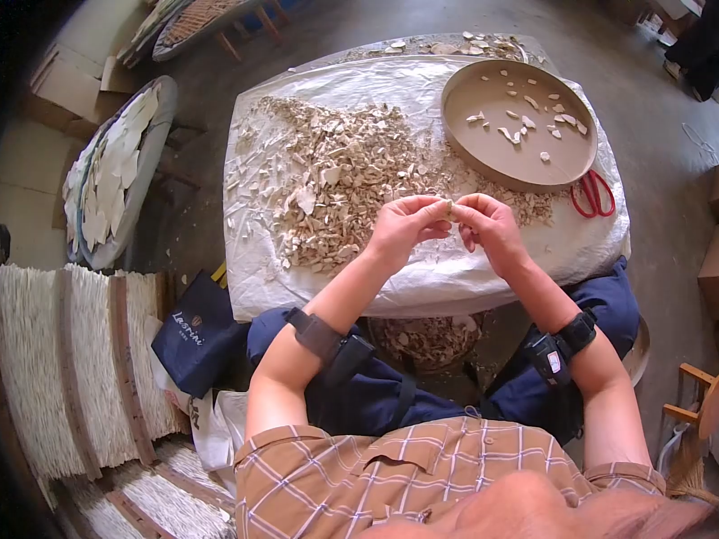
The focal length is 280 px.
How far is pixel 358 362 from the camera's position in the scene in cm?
30.8

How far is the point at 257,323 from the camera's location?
37.2cm

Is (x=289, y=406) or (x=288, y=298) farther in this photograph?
(x=288, y=298)

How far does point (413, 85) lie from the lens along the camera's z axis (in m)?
0.468

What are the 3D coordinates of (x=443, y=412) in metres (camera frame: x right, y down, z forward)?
(0.142, 0.251, 0.423)

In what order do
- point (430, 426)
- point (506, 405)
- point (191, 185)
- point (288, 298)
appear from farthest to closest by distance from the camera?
point (191, 185)
point (288, 298)
point (506, 405)
point (430, 426)

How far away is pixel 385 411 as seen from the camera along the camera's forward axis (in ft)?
1.286

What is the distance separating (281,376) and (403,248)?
0.205 m

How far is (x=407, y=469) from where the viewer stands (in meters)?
0.201

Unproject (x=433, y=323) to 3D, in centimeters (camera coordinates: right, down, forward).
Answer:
(18.2, 13.4, 66.0)

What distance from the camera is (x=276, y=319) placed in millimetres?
361

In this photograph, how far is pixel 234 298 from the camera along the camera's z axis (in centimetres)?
55.1

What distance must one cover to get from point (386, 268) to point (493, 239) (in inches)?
5.07

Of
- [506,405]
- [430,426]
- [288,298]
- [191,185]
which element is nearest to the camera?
[430,426]

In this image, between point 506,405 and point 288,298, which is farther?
point 288,298

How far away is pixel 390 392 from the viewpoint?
420 mm

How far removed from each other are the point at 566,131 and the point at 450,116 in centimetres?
23.5

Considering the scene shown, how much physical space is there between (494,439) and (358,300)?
227 mm

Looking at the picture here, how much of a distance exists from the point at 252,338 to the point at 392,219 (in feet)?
0.820

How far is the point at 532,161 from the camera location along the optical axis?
389 mm

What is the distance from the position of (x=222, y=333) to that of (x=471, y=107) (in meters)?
0.881

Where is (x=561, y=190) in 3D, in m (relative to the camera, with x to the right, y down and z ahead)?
(0.352, -0.149, 0.381)
